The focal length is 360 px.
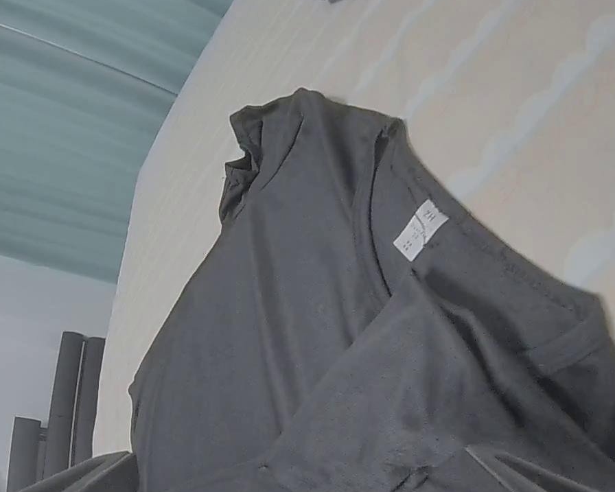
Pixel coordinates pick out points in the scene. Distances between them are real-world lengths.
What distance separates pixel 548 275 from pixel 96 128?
2035 mm

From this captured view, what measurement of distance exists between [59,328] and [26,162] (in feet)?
3.877

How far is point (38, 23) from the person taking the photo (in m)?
1.181

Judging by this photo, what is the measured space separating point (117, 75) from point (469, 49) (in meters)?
1.747

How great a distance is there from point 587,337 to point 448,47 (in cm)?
20.7

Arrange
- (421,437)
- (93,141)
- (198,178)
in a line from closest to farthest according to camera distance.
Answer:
(421,437) < (198,178) < (93,141)

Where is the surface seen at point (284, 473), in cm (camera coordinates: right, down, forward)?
(-1.4, 14.4, 20.0)

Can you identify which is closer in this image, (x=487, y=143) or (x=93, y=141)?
(x=487, y=143)

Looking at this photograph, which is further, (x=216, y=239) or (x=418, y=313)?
(x=216, y=239)

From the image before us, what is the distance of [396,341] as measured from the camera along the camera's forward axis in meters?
0.171

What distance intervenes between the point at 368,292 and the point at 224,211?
249 millimetres

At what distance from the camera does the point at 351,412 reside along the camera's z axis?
0.177m

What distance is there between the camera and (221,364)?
33.6 cm

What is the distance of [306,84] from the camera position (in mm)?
379

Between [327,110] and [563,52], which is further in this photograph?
[327,110]

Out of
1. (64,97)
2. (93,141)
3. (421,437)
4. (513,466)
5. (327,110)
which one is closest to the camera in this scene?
(513,466)

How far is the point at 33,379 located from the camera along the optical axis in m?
1.854

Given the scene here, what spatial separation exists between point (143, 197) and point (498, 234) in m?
1.236

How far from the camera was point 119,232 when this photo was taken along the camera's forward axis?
228.3cm

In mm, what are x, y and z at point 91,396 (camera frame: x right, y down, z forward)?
(-1408, 962, 1955)

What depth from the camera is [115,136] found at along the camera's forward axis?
5.634 feet

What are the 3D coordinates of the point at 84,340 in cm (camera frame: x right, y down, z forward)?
(-155.6, 63.6, 215.4)

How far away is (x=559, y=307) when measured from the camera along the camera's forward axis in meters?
0.129
